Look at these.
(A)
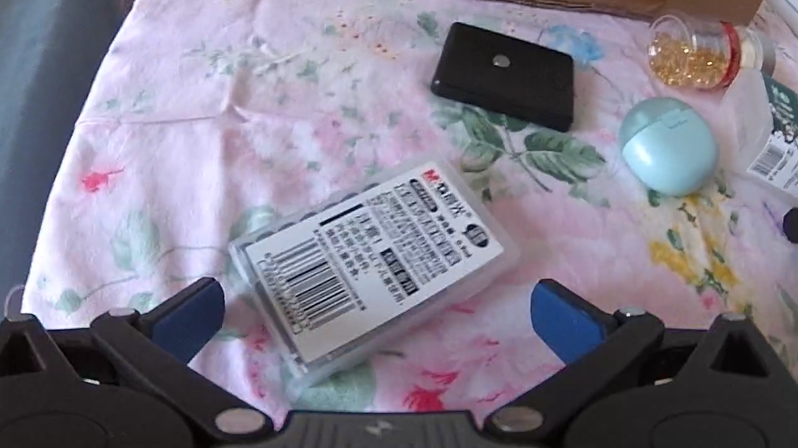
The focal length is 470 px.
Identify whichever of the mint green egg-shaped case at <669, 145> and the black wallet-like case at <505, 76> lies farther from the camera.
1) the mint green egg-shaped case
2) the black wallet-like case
2) the black wallet-like case
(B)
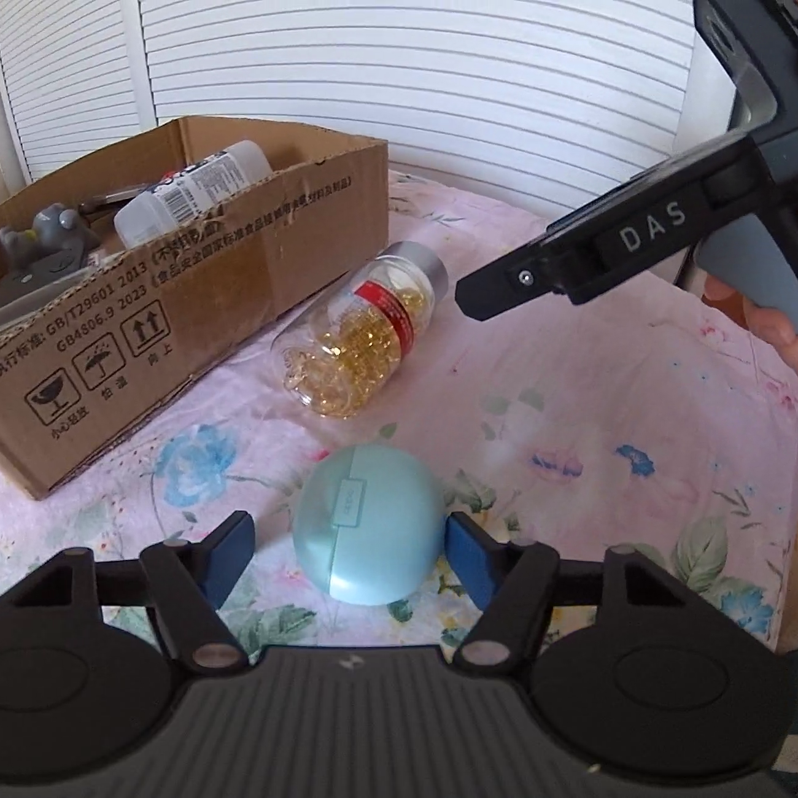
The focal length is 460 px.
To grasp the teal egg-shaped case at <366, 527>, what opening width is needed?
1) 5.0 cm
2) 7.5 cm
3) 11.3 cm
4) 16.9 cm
1) 5.0 cm
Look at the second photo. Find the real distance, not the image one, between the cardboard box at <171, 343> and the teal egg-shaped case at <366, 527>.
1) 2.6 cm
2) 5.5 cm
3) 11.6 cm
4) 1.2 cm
3) 11.6 cm
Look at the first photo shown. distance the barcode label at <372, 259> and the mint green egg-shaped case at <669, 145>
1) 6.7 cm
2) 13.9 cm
2) 13.9 cm
